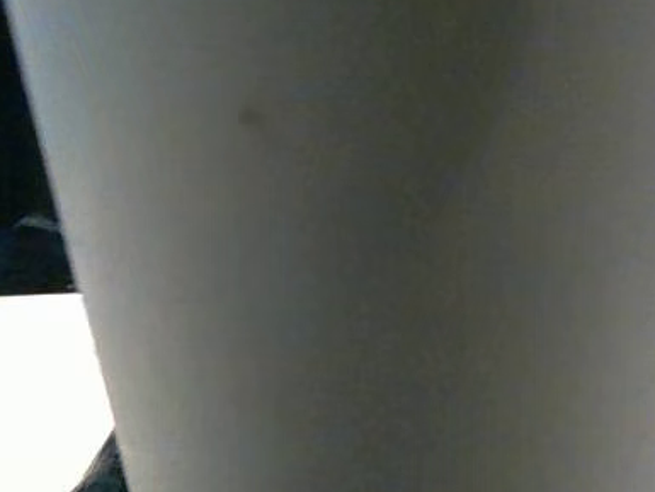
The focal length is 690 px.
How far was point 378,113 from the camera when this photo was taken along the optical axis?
4.1 cm

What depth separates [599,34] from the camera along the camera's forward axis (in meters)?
0.041

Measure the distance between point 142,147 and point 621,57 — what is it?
3.0cm

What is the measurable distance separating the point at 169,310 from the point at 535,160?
2.6 cm

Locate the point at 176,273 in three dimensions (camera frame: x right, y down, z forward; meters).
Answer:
(-0.010, 0.002, 0.047)

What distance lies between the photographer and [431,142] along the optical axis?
4.2cm

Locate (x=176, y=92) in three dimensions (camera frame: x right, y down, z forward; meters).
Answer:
(-0.009, -0.009, 0.042)

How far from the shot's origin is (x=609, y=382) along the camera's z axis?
1.98 inches

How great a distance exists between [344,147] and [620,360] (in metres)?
0.025

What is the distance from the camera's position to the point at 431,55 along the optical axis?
0.040m

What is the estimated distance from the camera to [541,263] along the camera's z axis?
4.5 cm

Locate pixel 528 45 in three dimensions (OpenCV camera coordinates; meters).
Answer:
(0.012, -0.012, 0.041)

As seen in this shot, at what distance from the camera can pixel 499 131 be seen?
4.2cm

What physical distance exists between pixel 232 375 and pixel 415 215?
18mm

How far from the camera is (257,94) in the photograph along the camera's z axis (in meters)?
0.041

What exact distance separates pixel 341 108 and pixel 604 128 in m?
0.016

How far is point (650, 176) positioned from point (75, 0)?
0.038 meters

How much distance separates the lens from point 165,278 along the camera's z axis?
0.047m
